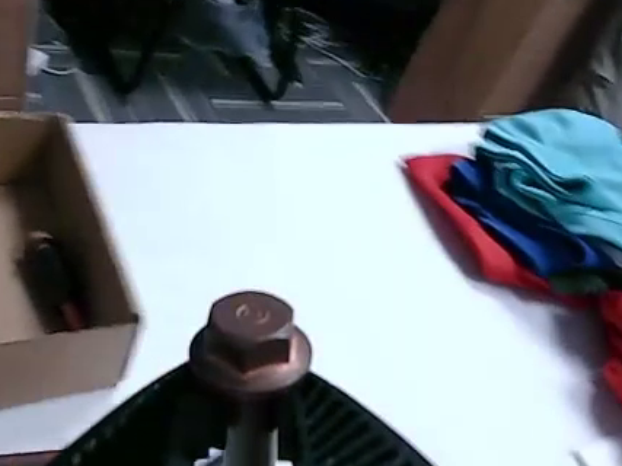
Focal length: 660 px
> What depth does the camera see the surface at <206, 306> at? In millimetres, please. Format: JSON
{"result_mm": 373}
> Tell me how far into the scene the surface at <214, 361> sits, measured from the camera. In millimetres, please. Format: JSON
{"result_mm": 117}
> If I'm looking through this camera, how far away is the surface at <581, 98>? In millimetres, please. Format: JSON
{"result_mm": 1894}
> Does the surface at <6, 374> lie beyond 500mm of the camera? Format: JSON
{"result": false}
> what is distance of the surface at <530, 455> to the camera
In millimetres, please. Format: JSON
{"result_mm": 378}
